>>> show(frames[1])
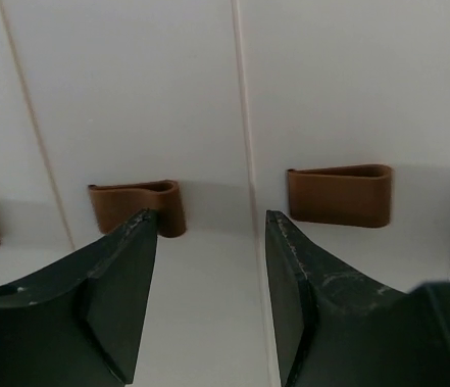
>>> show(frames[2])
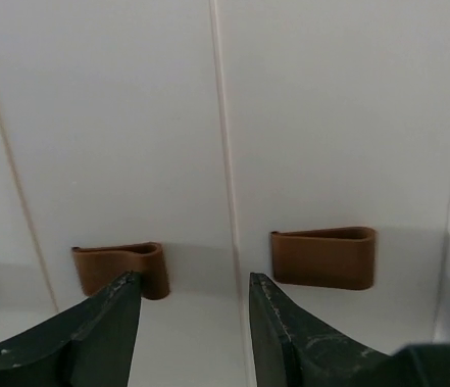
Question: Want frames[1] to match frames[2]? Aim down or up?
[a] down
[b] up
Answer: b

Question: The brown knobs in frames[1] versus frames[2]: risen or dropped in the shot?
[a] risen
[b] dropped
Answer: a

